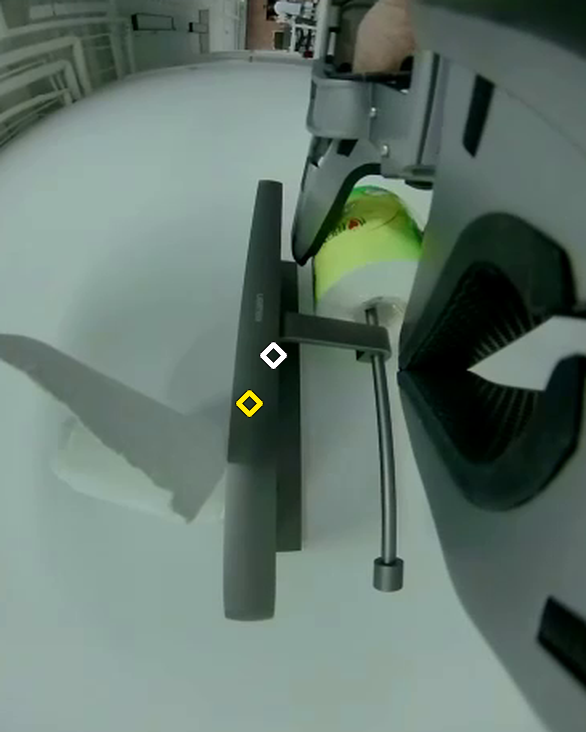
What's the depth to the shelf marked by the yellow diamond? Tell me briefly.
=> Approximately 10.0 centimeters.
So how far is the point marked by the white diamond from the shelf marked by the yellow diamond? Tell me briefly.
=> Roughly 2.6 centimeters in a straight line.
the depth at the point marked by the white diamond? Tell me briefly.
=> Roughly 11.2 centimeters from the viewpoint.
